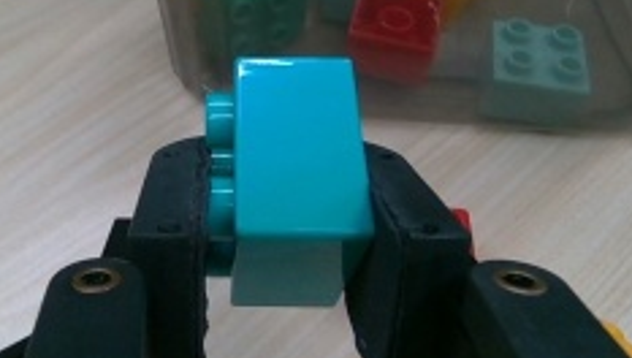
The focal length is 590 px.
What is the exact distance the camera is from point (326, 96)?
100 millimetres

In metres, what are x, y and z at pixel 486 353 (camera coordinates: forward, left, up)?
(0.070, -0.019, -0.019)

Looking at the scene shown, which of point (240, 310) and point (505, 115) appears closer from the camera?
point (240, 310)

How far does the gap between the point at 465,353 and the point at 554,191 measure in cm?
15.9

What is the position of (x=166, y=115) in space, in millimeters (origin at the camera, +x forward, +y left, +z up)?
(222, 58, 25)

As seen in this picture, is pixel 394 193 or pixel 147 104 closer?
pixel 394 193

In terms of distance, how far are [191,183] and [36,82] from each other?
0.17 meters

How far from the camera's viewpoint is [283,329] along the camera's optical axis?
17.9cm

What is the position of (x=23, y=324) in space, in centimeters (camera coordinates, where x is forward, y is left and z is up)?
(16.8, 8.9, -4.4)

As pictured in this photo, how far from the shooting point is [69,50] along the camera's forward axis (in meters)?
0.24

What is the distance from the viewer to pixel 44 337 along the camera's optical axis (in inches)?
2.27

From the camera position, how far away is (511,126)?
0.23 m

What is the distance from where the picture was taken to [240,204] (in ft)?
0.29

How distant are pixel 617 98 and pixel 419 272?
0.558 feet

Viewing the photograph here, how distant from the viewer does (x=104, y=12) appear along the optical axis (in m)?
0.25

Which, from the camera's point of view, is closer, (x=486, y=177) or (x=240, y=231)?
(x=240, y=231)

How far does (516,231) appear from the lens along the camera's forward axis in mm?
210

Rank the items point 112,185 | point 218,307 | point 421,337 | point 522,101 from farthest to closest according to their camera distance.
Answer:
point 522,101 → point 112,185 → point 218,307 → point 421,337

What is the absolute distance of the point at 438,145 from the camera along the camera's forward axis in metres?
0.23

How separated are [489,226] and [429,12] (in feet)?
0.25

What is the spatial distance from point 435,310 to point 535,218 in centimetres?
14.5

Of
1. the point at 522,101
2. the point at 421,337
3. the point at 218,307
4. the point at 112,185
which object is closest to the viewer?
the point at 421,337

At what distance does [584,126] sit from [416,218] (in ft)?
0.57
